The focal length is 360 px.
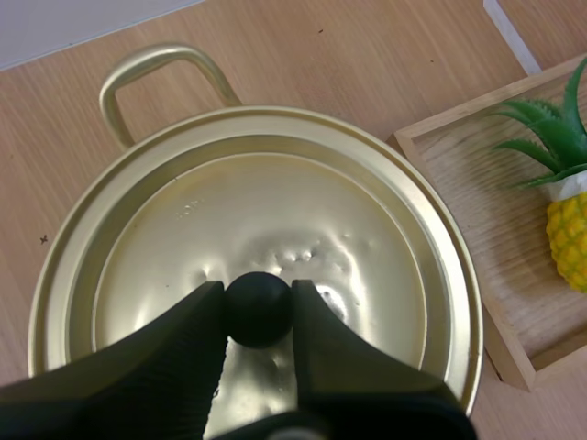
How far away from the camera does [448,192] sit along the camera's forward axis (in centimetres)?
22.5

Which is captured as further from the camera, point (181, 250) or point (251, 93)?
point (251, 93)

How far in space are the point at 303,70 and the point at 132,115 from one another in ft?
0.39

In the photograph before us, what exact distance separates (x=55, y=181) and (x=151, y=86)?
0.279ft

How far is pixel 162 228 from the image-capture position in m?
0.15

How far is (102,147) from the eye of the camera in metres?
0.22

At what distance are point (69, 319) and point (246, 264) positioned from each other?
7.2 cm

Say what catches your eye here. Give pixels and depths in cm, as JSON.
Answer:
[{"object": "pineapple", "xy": [570, 239], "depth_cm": 18.6}]

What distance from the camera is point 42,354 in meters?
0.13

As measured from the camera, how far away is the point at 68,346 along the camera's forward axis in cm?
13.5

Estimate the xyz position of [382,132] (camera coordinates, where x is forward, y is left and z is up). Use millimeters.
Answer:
(240, -55, 58)

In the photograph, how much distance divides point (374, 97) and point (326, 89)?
0.111ft

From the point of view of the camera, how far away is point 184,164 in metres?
0.15

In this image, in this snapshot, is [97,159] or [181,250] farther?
[97,159]

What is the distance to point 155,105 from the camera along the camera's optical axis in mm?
233

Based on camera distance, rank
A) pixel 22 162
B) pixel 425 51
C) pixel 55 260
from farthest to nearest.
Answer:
pixel 425 51 > pixel 22 162 > pixel 55 260

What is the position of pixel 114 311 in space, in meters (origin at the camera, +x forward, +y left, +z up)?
(0.143, 0.075, -0.037)

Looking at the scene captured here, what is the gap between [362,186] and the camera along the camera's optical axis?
154mm
